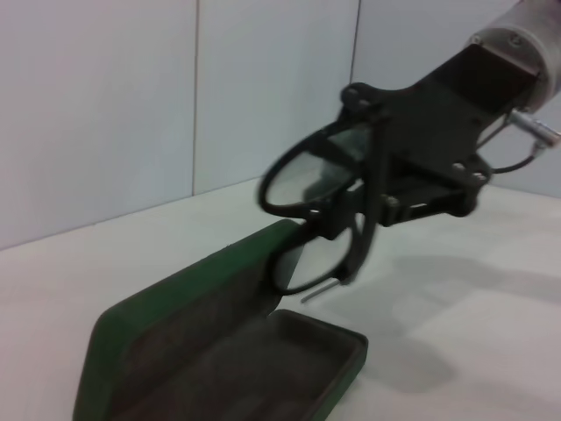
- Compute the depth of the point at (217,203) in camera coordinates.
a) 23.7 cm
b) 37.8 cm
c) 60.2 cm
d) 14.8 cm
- c)
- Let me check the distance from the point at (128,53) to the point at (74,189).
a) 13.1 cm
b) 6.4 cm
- a)
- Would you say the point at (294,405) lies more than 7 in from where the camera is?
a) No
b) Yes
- b)
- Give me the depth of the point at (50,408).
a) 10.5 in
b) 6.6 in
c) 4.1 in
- a)
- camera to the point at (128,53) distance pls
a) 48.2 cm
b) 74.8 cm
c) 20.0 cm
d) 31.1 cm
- a)
